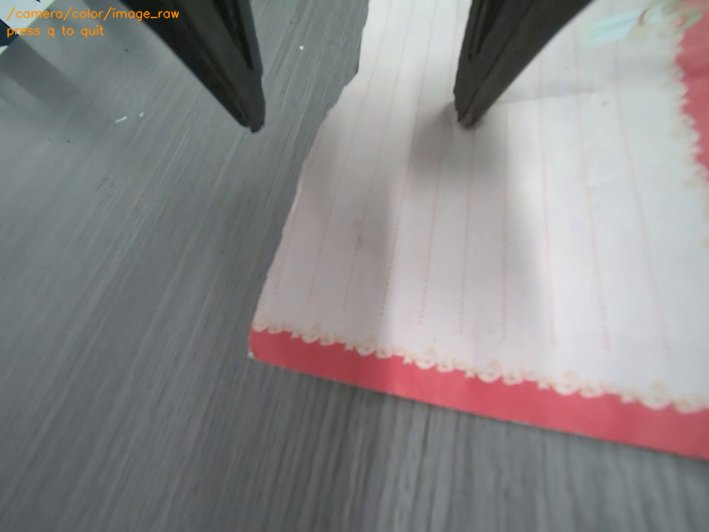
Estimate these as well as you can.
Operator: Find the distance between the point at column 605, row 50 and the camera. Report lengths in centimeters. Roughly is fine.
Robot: About 8 cm.
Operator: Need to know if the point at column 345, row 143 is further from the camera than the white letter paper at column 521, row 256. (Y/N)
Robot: Y.
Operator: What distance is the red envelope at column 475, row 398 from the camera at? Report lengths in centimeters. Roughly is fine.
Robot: About 6 cm.
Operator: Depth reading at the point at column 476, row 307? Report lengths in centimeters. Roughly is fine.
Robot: About 6 cm.
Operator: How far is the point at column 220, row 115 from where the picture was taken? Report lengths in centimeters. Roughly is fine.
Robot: About 14 cm.
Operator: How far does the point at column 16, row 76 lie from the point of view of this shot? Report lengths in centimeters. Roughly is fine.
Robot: About 31 cm.
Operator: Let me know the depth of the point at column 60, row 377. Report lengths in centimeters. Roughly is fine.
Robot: About 10 cm.
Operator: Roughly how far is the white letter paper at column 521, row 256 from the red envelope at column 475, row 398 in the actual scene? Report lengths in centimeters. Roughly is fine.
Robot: About 3 cm.
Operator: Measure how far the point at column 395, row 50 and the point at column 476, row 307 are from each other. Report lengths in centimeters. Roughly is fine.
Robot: About 10 cm.
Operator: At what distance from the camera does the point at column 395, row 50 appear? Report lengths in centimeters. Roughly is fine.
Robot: About 12 cm.
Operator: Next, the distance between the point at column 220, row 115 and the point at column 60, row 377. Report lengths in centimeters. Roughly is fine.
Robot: About 11 cm.
